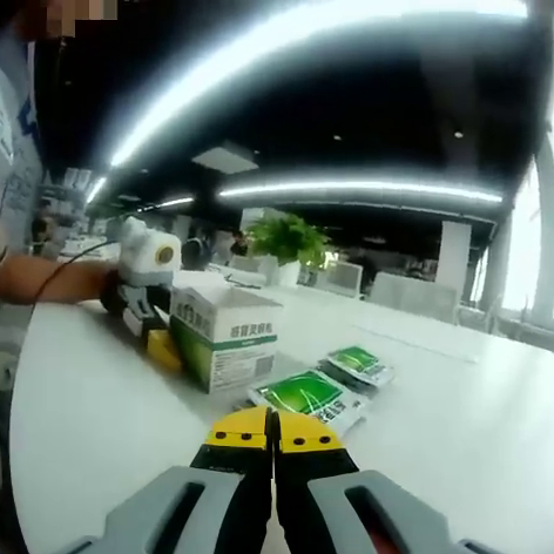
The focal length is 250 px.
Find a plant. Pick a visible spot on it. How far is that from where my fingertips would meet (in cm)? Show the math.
Where the fingertips would meet: at (303, 390), depth ≈ 12.8 cm
Plant: at (286, 237), depth ≈ 95.3 cm
Ahead = object depth - fingertip depth = 95.3 - 12.8 = 82.5 cm
Right of the fingertips ≈ 0.6 cm
Down from the fingertips ≈ -25.4 cm
Straight-line distance = sqrt(ahead^2 + right^2 + down^2) = sqrt(82.5^2 + 0.6^2 + (-25.4)^2) = 86.3 cm
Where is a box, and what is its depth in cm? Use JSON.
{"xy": [224, 325], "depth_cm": 18.3}
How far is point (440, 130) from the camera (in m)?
1.93
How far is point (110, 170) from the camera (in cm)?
384.6
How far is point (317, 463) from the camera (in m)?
0.07
